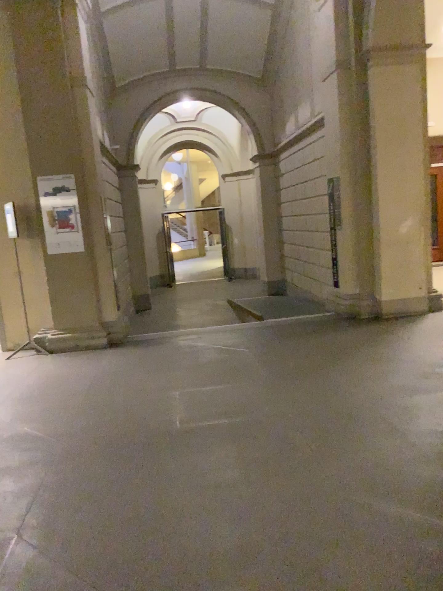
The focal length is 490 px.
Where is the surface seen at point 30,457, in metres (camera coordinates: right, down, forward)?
(-1.23, 1.08, 3.15)

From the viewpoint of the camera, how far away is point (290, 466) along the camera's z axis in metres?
2.76

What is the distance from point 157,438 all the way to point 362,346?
2561mm

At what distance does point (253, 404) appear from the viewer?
3721 millimetres

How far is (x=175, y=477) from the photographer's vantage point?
2.75 metres

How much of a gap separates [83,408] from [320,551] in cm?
240

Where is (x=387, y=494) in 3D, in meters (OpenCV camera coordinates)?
(0.83, 1.01, 2.42)

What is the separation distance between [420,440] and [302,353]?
2044mm

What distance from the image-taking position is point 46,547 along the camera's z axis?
7.38 feet

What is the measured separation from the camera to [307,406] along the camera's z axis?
359 centimetres

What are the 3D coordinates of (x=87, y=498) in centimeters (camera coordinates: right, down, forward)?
(-71, 112, 261)

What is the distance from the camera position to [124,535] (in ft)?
7.50

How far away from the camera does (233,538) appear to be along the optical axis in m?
2.20

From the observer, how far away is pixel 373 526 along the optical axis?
2.19 m

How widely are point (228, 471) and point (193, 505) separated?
0.36m

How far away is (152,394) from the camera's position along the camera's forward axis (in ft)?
13.4
